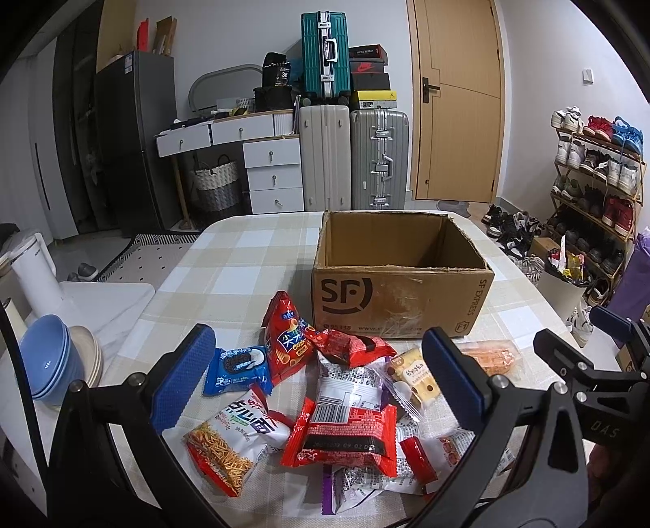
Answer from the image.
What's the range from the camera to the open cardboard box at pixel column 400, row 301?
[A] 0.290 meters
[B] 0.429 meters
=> [A] 0.290 meters
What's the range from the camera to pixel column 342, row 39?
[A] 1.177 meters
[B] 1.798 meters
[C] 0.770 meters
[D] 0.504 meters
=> [A] 1.177 meters
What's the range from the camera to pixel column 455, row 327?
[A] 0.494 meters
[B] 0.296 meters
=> [B] 0.296 meters
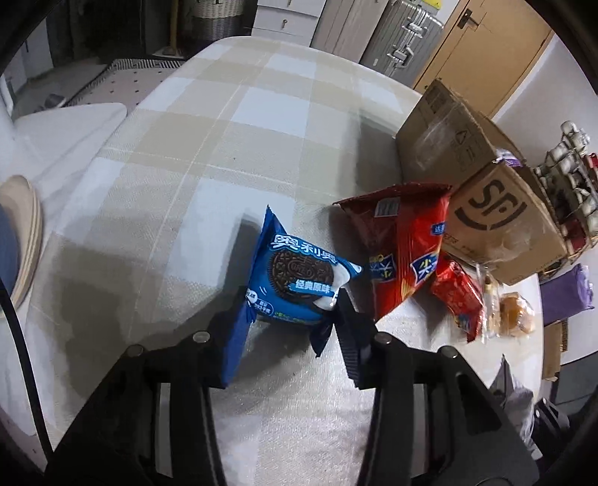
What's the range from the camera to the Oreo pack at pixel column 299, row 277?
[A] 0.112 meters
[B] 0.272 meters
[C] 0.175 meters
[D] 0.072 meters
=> [A] 0.112 meters
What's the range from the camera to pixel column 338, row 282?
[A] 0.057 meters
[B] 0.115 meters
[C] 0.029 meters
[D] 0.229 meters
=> [B] 0.115 meters
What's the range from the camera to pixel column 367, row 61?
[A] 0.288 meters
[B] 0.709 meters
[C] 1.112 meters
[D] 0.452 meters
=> [C] 1.112 meters
